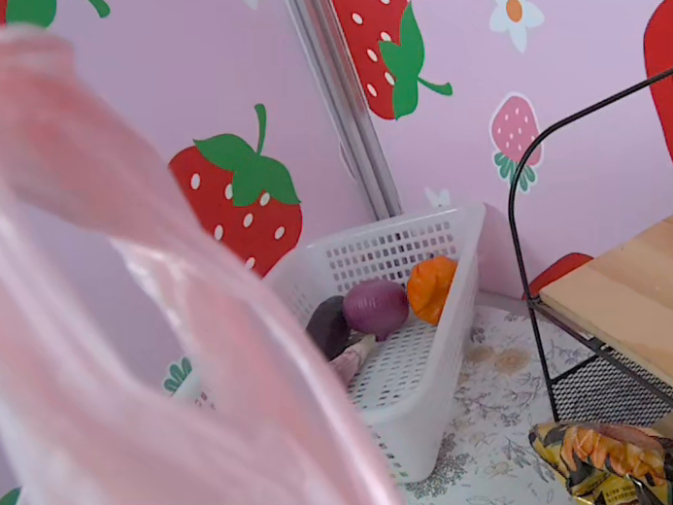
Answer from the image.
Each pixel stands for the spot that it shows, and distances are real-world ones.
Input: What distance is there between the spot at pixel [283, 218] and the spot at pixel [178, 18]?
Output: 221 millimeters
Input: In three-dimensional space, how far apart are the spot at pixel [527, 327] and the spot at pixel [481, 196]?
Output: 152 millimeters
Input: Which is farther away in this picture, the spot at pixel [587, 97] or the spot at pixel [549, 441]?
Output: the spot at pixel [587, 97]
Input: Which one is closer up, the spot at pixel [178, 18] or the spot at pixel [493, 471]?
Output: the spot at pixel [493, 471]
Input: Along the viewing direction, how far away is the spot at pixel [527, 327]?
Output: 667 millimeters
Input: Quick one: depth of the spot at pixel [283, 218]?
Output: 826 millimeters
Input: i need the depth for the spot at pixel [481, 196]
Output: 732 millimeters
